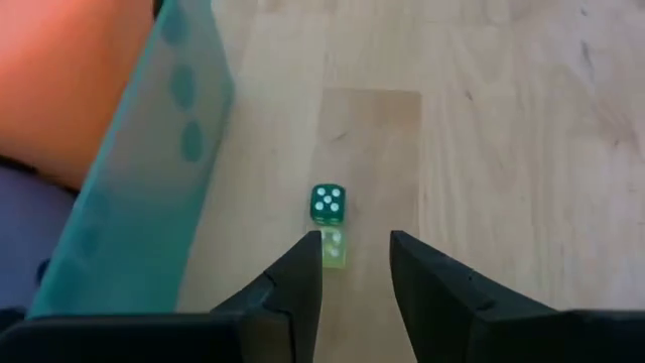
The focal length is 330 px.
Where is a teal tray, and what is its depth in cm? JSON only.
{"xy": [152, 203], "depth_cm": 10.3}
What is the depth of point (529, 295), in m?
0.12
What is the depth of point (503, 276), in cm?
12.0
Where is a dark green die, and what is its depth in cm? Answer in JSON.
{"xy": [328, 203], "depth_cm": 12.8}
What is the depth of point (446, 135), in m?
0.14
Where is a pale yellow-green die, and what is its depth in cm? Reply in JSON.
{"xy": [333, 248], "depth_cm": 12.8}
